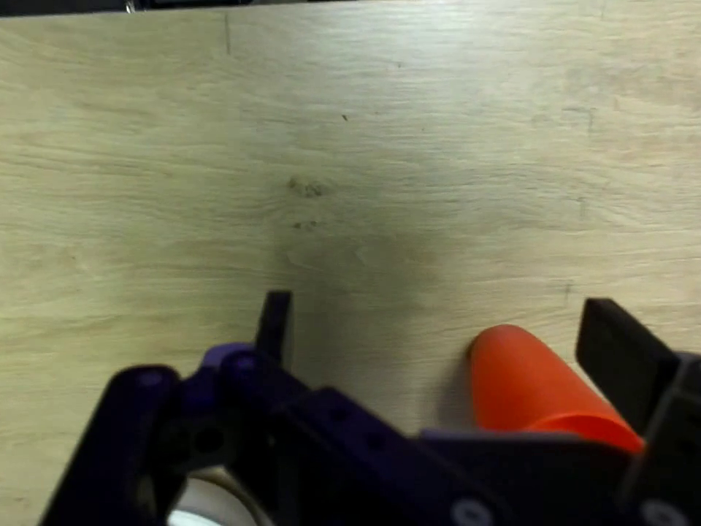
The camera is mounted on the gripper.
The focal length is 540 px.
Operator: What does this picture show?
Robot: A dark gripper is held over a light wood-grain surface, with a red-orange cup lying on its side and part of a round, pale object at the bottom edge.
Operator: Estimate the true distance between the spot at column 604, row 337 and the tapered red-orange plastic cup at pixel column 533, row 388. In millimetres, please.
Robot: 157
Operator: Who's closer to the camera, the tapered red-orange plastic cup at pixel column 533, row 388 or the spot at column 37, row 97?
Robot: tapered red-orange plastic cup at pixel column 533, row 388
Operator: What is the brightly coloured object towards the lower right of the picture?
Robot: It is a red-orange cup lying on its side.
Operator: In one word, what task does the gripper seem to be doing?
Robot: Grasping
